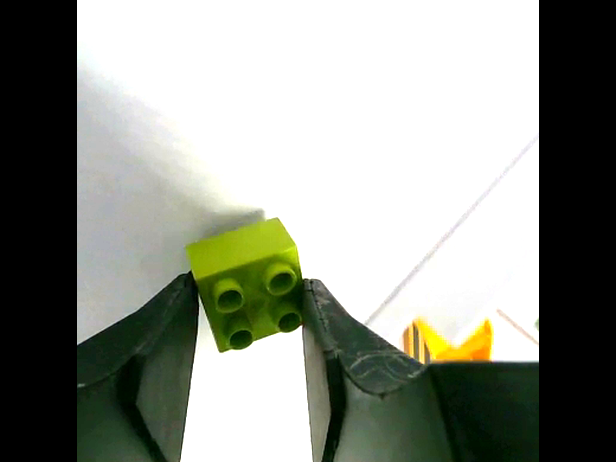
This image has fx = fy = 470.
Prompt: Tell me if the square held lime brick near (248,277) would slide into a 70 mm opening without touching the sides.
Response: Yes

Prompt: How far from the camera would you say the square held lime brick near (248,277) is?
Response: 134 mm

